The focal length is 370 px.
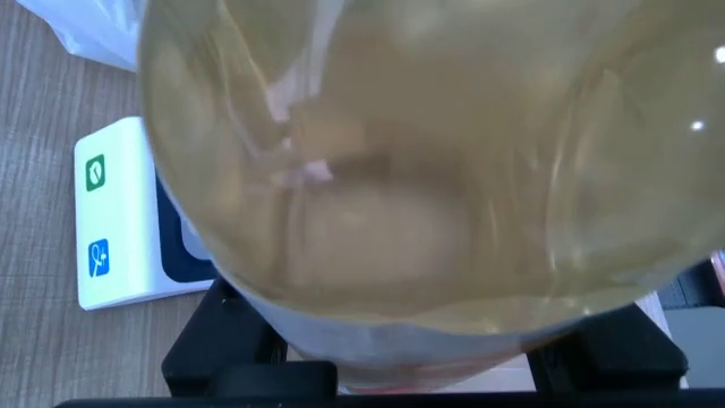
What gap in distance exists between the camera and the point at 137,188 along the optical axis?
6.95 inches

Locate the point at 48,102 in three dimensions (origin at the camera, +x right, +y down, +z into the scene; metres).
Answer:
(-0.174, -0.055, 0.203)

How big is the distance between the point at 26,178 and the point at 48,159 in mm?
15

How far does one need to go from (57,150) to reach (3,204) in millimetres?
39

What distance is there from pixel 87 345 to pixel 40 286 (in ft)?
0.125

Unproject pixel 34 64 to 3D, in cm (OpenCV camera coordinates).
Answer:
(-18.1, -7.6, 20.2)

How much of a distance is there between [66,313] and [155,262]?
62mm

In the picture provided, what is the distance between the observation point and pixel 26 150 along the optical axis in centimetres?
18.9

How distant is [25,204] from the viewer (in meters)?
0.183

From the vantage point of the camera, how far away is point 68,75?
0.215 metres

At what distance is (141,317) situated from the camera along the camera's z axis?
0.703 feet

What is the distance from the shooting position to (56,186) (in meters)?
0.196

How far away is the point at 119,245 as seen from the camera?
0.169 meters

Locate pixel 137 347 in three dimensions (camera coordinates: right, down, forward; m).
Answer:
(-0.128, 0.084, 0.209)

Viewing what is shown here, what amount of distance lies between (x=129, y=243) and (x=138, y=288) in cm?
2.1

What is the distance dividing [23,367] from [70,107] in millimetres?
139

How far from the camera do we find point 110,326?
0.657 feet

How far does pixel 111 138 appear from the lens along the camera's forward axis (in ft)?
0.594
